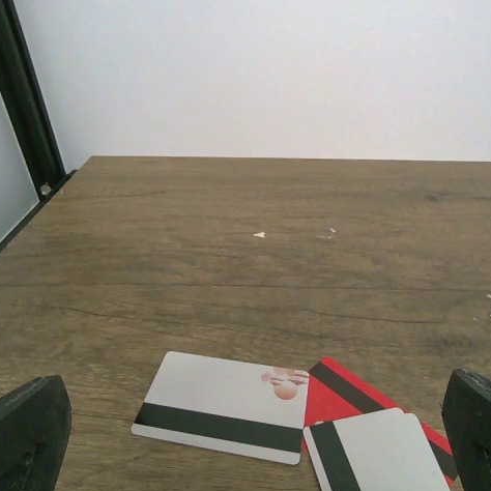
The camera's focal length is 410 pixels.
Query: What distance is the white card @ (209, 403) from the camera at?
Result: It's about 21.7 cm away.
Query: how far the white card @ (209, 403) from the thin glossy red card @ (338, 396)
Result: That's roughly 6.9 cm.
